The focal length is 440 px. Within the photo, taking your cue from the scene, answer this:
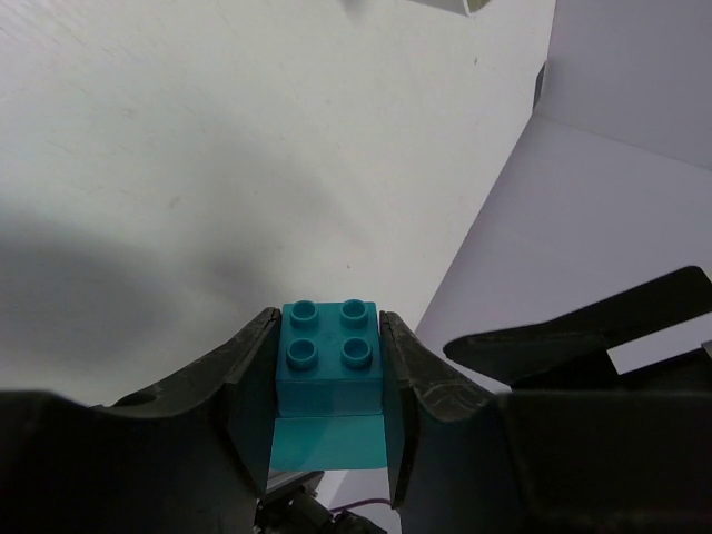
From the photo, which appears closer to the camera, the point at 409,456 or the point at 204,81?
the point at 409,456

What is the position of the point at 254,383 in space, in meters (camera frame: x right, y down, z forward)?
(-0.021, 0.025, 0.099)

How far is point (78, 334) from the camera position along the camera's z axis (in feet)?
0.657

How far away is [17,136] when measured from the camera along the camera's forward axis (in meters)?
0.144

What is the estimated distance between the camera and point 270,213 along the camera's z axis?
281 mm

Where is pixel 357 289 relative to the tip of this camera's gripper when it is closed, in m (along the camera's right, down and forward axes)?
(0.016, 0.003, 0.322)

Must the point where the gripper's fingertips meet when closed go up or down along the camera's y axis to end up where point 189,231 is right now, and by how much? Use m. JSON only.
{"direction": "up", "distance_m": 0.037}

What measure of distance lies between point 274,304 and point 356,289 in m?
0.146

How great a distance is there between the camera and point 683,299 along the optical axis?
18.6 centimetres

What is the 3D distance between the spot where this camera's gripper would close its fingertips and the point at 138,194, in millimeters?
110

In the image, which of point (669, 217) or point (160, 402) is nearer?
point (160, 402)

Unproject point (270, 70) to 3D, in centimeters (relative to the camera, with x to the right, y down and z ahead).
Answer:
(-4.0, -10.4, 22.5)

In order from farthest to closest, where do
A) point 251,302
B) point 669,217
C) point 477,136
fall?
point 669,217 → point 477,136 → point 251,302

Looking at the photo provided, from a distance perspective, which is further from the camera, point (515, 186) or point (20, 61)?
point (515, 186)

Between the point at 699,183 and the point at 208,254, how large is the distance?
34.86 inches

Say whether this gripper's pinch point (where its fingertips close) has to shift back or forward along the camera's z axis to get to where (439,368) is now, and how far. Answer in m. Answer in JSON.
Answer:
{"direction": "back", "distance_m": 0.057}

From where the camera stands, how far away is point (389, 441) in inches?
4.25

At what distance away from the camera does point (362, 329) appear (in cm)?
14.1

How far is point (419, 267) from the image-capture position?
63.7 centimetres

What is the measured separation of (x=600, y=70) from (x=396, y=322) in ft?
2.455

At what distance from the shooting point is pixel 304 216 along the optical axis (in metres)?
0.317

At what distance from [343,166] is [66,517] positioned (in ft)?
1.009

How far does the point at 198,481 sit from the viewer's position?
6.5 centimetres

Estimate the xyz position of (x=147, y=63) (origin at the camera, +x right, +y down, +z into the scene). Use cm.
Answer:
(-7.9, -8.1, 17.0)

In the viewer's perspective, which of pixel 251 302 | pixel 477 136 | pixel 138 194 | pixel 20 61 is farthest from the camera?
pixel 477 136

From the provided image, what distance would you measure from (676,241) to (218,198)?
0.833 metres

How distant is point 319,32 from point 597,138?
0.783m
